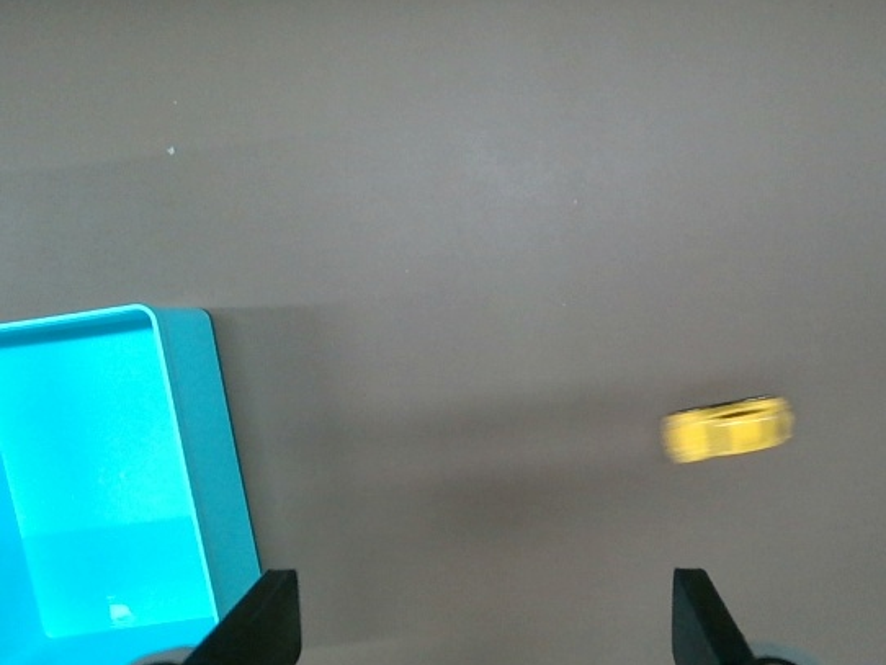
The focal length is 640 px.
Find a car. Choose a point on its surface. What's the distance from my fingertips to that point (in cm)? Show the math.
Where the fingertips would meet: at (488, 579), depth ≈ 16.4 cm
Car: at (728, 428), depth ≈ 57.0 cm
Ahead = object depth - fingertip depth = 57.0 - 16.4 = 40.6 cm
Right of the fingertips ≈ 19.1 cm
Down from the fingertips ≈ 1.8 cm
Distance = sqrt(ahead^2 + right^2 + down^2) = sqrt(40.6^2 + 19.1^2 + 1.8^2) = 44.9 cm
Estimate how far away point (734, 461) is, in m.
0.602
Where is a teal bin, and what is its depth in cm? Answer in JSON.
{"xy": [231, 450], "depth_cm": 58.9}
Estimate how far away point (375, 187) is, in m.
0.568
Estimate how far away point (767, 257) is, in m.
0.577
